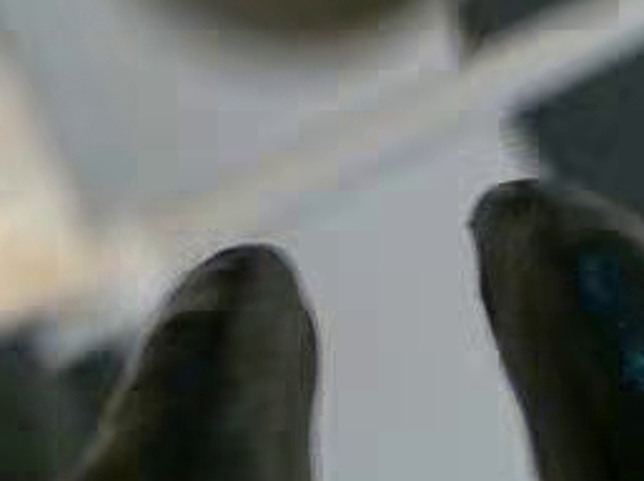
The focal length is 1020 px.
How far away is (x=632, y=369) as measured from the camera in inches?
2.71

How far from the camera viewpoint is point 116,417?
0.239 feet

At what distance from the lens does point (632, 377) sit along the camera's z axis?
0.224 ft

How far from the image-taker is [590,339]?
72 millimetres

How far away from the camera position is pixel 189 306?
3.29 inches
